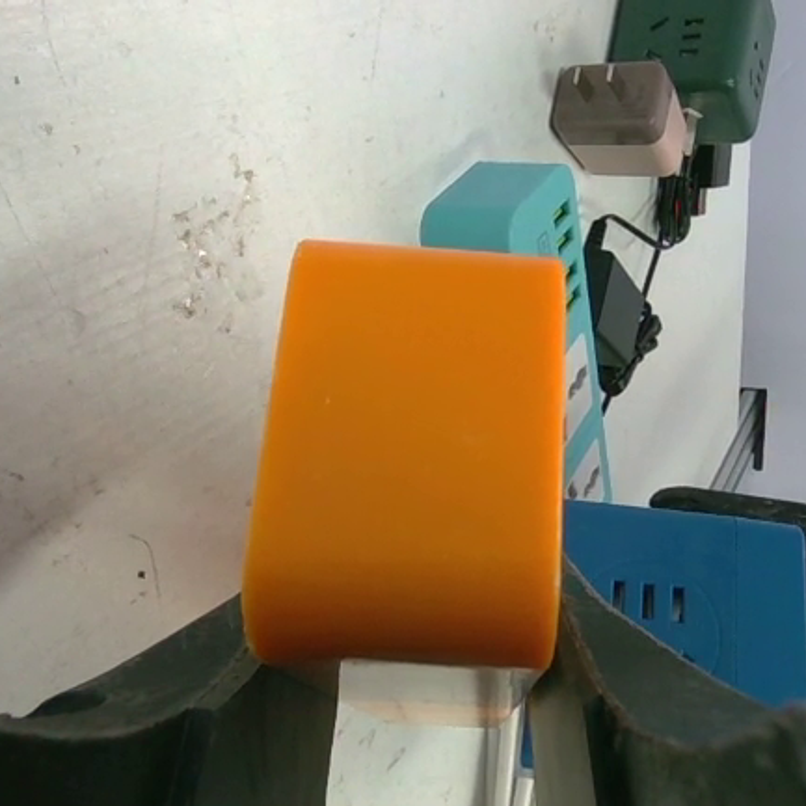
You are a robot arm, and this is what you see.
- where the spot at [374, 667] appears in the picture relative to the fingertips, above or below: below
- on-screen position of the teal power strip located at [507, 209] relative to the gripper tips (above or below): above
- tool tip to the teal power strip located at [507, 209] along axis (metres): 0.12
